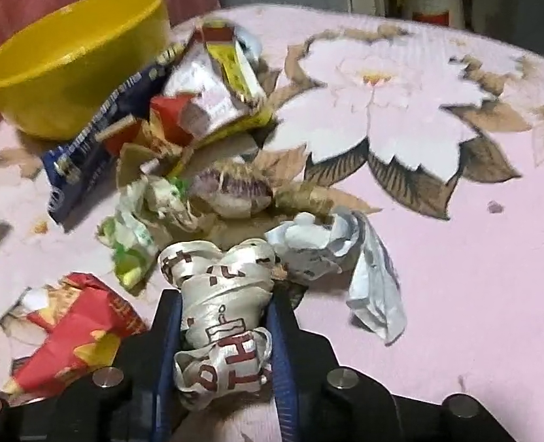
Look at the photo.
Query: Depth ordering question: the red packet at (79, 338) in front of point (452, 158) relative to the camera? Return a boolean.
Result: True
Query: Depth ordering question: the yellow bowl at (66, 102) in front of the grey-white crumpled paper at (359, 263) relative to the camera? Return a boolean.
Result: False
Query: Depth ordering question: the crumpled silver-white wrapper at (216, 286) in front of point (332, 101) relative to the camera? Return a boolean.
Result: True
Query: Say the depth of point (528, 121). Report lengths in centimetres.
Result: 15.1 centimetres.
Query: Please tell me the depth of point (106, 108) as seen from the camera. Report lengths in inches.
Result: 6.9 inches.
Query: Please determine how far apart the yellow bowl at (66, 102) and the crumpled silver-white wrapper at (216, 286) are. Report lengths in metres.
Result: 0.157 metres.
